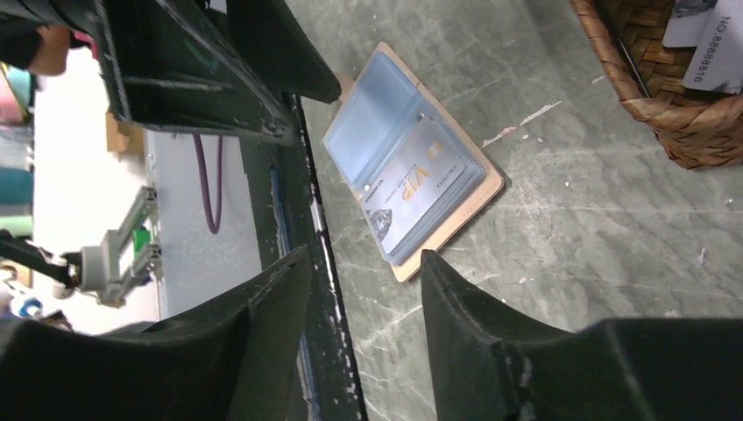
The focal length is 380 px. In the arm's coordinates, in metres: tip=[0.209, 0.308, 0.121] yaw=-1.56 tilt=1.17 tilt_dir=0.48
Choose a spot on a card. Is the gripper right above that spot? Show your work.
Card: pixel (716, 67)
Going straight down, the gripper lands at: (503, 252)
Gap right in the picture ≈ 0.101 m
Gap up in the picture ≈ 0.075 m
Picture right, in the arm's axes = (cos(yaw), sin(yaw)) = (cos(-1.56), sin(-1.56)) = (0.011, -1.000)
Picture up, in the arm's axes = (-sin(yaw), cos(yaw)) = (1.000, 0.011)
Move = gap right × picture right + gap up × picture up = 0.101 × (0.011, -1.000) + 0.075 × (1.000, 0.011) = (0.076, -0.100) m
New position = tip + move = (0.209, 0.308) + (0.076, -0.100) = (0.285, 0.208) m
Length of the move = √(0.076² + (-0.100)²) = 0.126 m
Lined up (within 0.02 m)? 0.126 ≥ 0.02, so no
